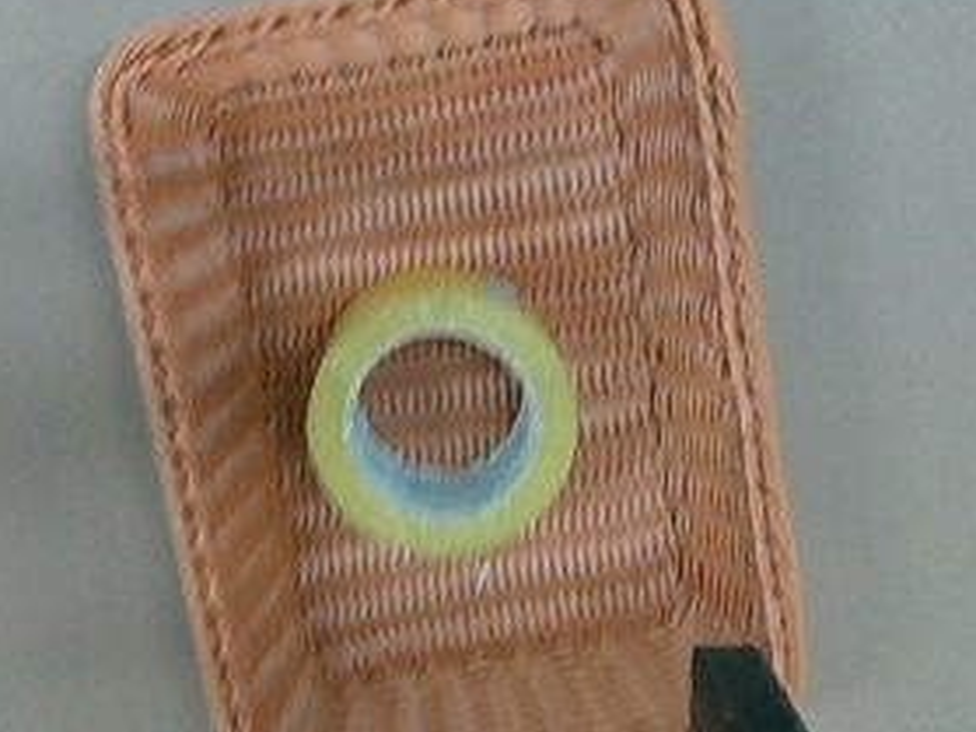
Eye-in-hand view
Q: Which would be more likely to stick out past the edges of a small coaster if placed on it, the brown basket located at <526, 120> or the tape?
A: the brown basket
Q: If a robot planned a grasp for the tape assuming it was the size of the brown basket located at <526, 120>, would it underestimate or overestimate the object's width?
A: overestimate
